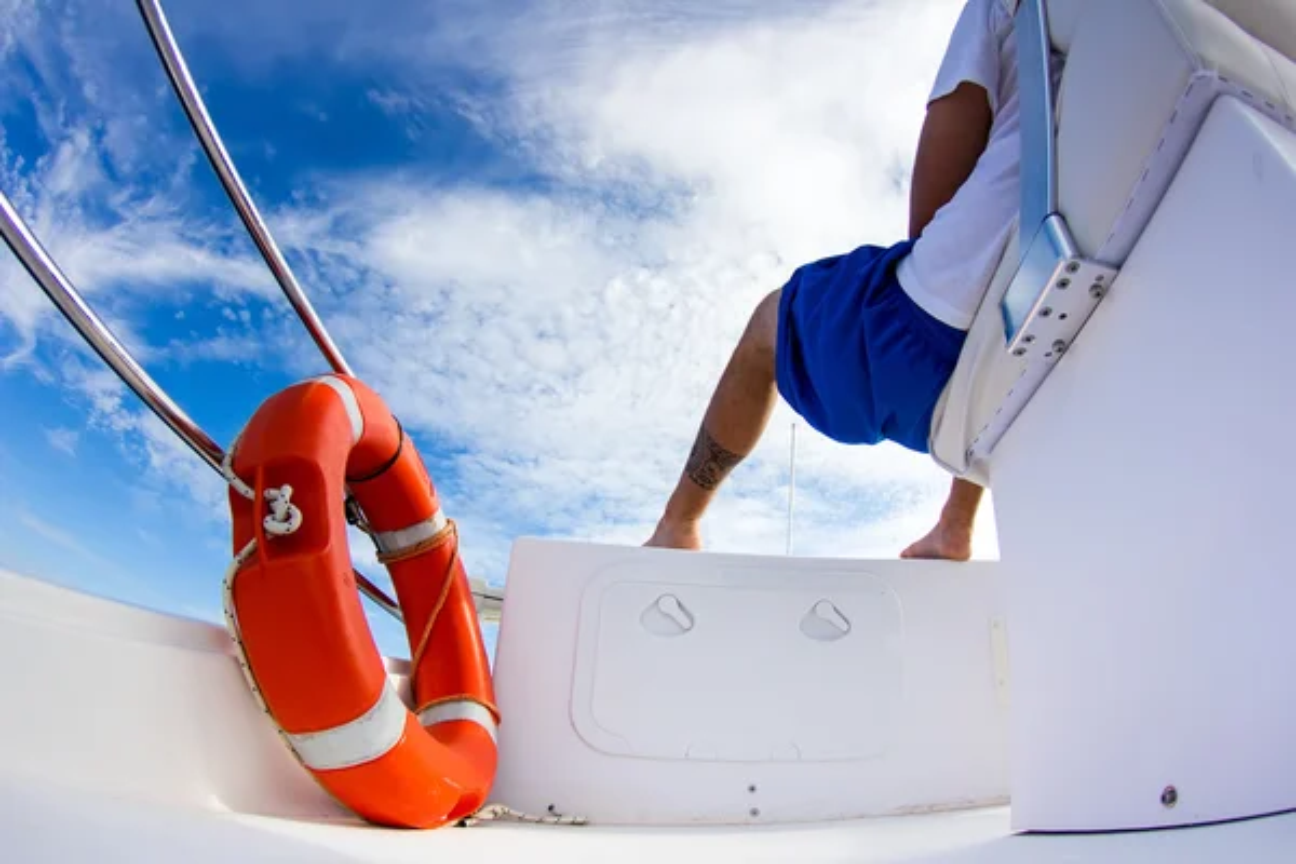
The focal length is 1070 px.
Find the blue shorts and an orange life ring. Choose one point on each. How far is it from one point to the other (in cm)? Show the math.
Blue shorts: pixel (862, 351), depth ≈ 198.1 cm
Orange life ring: pixel (329, 614), depth ≈ 152.3 cm
Offset across the image ≈ 94.2 cm
Depth offset = 198.1 − 152.3 = 45.8 cm
Straight-line distance = √(offset across the image² + depth offset²) = √(94.2² + 45.8²) = 104.7 cm
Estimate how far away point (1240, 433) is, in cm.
124.0
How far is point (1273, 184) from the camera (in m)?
1.227
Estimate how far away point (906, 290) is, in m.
1.888
